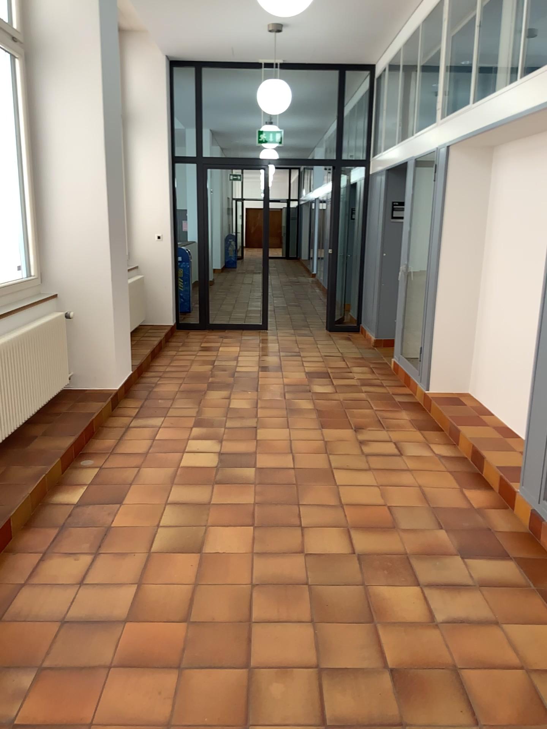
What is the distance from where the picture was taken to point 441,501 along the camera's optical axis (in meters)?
3.46

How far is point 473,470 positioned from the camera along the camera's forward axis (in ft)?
12.7

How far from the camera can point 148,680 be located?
2.09 metres

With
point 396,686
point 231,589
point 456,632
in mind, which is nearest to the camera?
point 396,686

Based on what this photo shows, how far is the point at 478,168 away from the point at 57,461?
3.76 metres

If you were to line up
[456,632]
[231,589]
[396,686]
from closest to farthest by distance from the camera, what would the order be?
1. [396,686]
2. [456,632]
3. [231,589]

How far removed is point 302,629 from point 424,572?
71 cm

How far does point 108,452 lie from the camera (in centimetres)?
405

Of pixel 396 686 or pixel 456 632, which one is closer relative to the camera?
pixel 396 686

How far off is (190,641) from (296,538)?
0.88m

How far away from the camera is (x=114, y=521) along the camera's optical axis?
316 cm

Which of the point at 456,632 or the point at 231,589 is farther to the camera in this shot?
the point at 231,589

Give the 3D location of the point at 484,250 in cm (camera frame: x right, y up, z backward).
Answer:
(170, 85, -485)

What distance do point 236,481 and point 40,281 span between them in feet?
8.00

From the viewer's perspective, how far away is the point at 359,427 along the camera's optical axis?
4645 millimetres

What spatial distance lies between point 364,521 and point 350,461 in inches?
32.0

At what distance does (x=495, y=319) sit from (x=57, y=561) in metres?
3.59

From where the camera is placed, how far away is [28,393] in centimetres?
406

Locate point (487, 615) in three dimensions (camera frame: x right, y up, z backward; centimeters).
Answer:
(88, -106, -248)

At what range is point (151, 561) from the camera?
9.22ft

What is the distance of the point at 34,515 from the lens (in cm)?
319

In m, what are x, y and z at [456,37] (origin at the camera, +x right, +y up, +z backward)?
(1.35, 2.36, -4.45)
